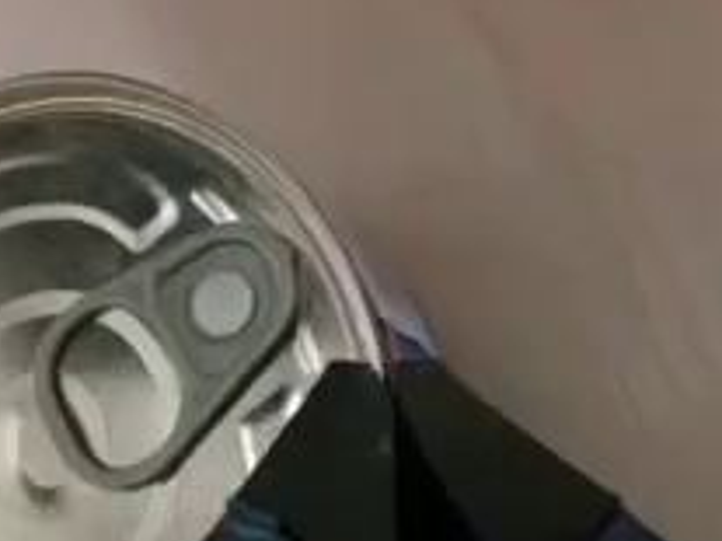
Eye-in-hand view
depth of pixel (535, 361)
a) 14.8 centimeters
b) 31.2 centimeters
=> a)
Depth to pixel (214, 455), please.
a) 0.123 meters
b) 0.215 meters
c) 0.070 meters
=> a)
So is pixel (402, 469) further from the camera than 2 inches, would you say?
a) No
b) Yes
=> b)
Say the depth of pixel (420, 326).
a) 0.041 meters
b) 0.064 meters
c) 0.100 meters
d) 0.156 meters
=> d)
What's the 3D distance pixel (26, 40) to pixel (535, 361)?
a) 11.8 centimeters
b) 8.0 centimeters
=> a)
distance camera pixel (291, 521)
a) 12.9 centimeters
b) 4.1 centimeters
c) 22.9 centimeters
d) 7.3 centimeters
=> d)
